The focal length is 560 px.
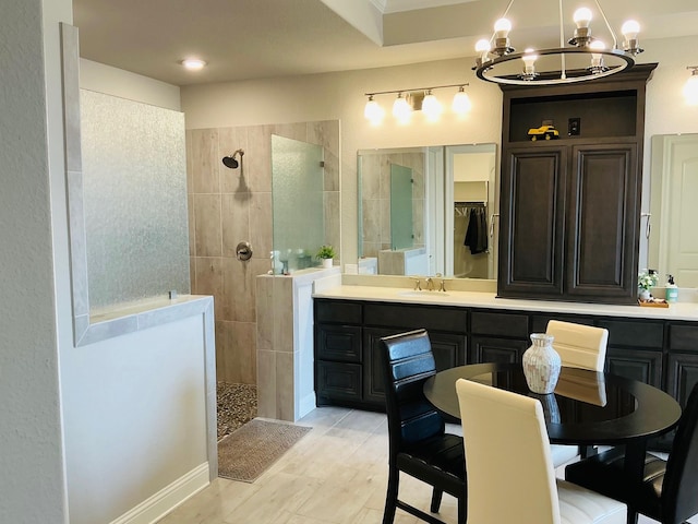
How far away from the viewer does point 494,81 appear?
8.58 ft

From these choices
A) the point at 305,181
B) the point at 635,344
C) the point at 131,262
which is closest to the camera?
the point at 131,262

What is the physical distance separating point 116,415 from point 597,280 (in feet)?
9.90

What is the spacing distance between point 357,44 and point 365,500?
288 cm

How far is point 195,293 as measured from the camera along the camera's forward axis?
5180 mm

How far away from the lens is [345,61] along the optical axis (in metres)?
4.26

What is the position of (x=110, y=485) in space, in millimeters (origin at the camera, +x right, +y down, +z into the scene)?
(-1055, 987, 2463)

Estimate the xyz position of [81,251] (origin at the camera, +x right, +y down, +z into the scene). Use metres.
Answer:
(-1.08, -0.04, 2.25)

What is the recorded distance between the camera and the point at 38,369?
2.53 ft

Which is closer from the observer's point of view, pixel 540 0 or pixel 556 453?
pixel 556 453

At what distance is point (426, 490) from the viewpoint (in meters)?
3.03

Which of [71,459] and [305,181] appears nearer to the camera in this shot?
[71,459]

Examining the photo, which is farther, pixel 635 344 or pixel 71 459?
pixel 635 344

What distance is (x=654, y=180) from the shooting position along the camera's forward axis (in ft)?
12.4

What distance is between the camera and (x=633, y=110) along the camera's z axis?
3785mm

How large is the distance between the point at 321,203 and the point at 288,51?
1.25 m

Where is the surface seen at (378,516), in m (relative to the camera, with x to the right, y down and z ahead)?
(0.15, 1.27, 2.78)

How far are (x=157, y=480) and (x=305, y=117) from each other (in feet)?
10.2

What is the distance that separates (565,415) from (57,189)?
7.00ft

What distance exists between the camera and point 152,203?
2770mm

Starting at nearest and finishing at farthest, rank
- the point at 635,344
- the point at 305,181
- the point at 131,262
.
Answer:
1. the point at 131,262
2. the point at 635,344
3. the point at 305,181

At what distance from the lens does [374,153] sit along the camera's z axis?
454 cm

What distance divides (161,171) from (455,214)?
7.64 ft
